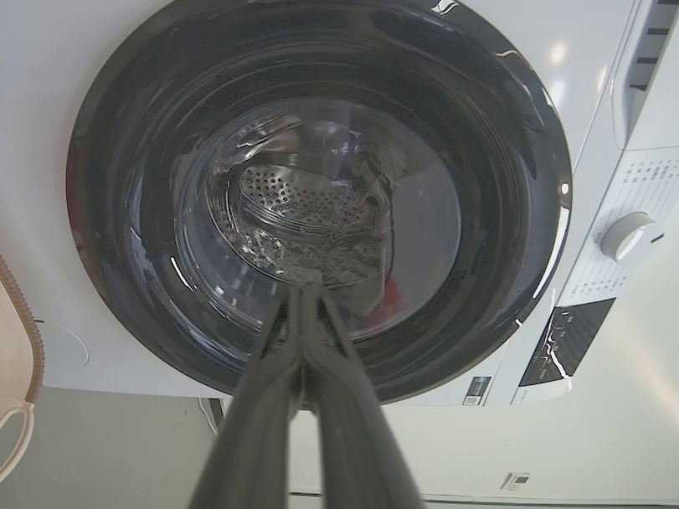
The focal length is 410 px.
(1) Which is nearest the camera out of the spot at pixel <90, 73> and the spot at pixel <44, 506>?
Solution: the spot at pixel <90, 73>
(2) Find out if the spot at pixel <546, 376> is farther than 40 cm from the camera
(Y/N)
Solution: Y
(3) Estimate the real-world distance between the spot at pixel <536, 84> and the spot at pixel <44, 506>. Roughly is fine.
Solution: 93 cm
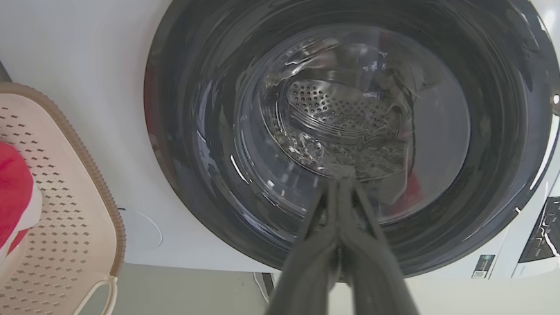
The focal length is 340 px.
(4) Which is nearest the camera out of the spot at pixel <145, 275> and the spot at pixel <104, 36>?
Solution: the spot at pixel <104, 36>
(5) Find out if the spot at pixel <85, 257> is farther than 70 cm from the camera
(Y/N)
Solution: N
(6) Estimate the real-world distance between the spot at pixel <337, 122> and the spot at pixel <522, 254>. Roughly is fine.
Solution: 39 cm
